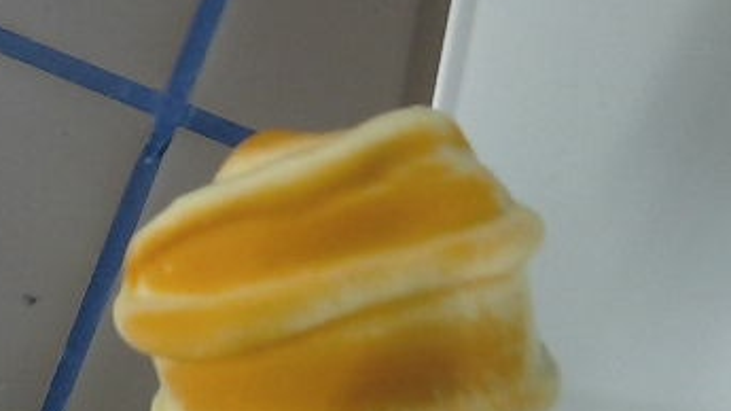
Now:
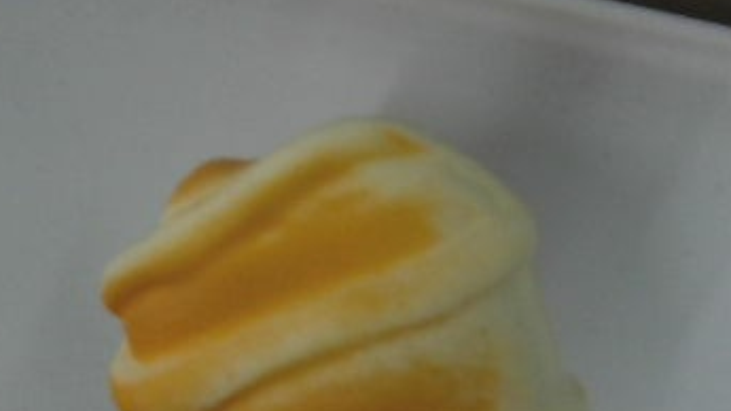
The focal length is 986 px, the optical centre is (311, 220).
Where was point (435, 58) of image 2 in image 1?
out of view
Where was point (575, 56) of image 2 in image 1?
out of view
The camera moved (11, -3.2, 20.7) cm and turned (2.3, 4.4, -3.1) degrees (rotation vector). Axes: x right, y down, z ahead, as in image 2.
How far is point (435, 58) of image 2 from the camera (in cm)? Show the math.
In image 1: out of view, so can't triangulate
Depth ~ 17.4 cm
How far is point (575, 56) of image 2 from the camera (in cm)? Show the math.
In image 1: out of view, so can't triangulate
Depth ~ 17.4 cm
